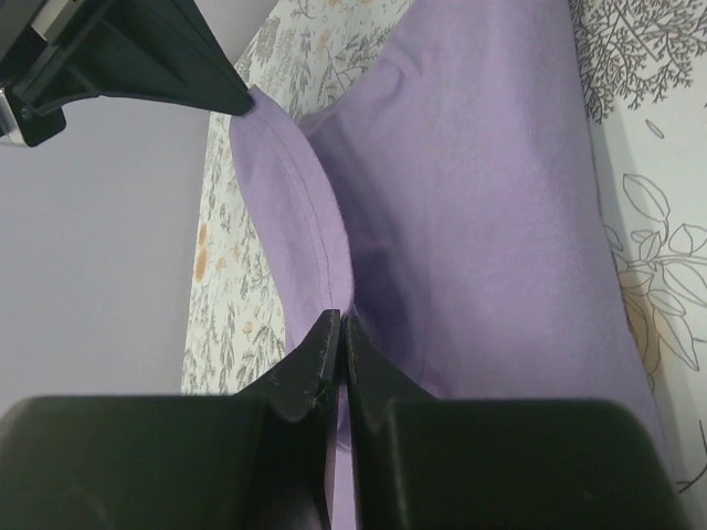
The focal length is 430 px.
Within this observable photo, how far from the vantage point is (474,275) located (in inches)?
6.69

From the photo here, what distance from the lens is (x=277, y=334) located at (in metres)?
0.328

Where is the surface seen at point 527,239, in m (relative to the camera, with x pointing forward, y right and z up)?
(0.151, 0.064, 0.010)

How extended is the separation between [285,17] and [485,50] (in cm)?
31.8

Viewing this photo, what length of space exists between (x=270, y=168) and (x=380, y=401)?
18.8 centimetres

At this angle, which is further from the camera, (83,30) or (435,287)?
(83,30)

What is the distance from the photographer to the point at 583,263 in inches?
5.35

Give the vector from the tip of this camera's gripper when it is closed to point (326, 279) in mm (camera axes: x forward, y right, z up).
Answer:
(29, -6, 14)

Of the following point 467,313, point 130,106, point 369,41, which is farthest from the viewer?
point 130,106

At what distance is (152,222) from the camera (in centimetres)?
54.7

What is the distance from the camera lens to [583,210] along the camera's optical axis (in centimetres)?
14.2

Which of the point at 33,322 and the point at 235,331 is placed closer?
the point at 235,331

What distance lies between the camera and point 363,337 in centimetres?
11.5

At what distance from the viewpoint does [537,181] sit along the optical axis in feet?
0.489

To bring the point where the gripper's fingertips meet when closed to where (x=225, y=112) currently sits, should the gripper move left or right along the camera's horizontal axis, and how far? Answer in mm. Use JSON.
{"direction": "left", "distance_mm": 66}

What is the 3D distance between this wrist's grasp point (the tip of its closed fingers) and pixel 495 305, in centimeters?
5.8

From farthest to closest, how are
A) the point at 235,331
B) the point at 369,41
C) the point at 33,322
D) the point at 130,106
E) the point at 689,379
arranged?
1. the point at 130,106
2. the point at 33,322
3. the point at 235,331
4. the point at 369,41
5. the point at 689,379

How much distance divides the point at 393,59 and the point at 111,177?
43.2 cm

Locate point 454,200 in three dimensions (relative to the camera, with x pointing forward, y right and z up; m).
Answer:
(0.185, 0.047, 0.029)

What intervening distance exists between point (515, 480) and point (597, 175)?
5.96 inches

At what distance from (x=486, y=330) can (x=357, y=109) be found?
0.156 m

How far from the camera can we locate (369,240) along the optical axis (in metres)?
0.226

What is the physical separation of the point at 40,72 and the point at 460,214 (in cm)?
22.6

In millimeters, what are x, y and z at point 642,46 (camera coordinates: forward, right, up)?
(145, 101, 75)

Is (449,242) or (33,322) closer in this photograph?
(449,242)

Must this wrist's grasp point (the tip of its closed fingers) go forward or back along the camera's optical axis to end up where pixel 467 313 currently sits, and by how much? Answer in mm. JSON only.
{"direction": "forward", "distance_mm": 21}

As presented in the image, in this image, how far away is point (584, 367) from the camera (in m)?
0.129
